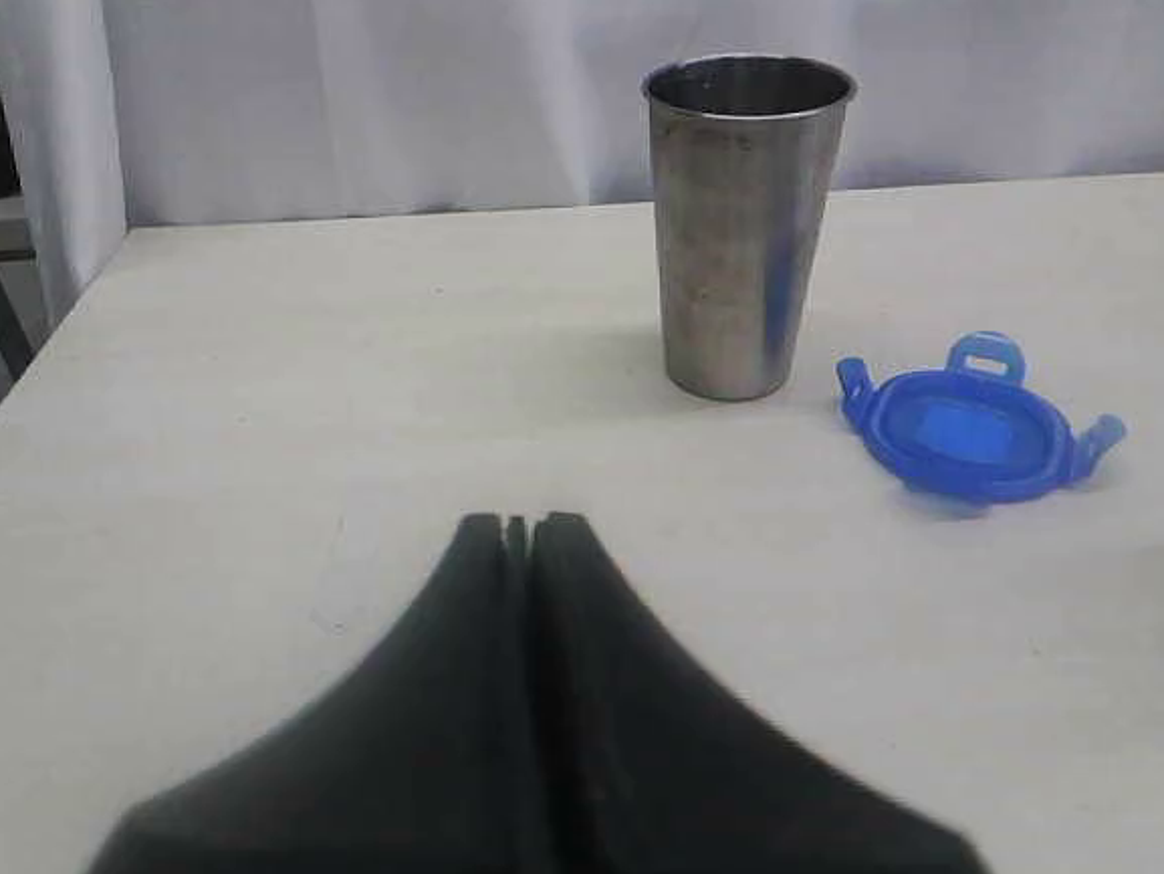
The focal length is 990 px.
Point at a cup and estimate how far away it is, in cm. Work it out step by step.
Location: (745, 225)
Endpoints: (749, 55), (749, 400)
Size in pixels = 400 − 55 = 345 px
Physical size ≈ 15.9 cm
Depth = focal length × physical size ÷ size in pixels = 990 × 15.9 ÷ 345 = 45.6 cm
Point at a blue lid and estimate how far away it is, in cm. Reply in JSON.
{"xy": [973, 426], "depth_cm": 43.6}
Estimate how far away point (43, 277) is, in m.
0.649
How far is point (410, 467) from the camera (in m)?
0.442
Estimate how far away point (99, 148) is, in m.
0.625
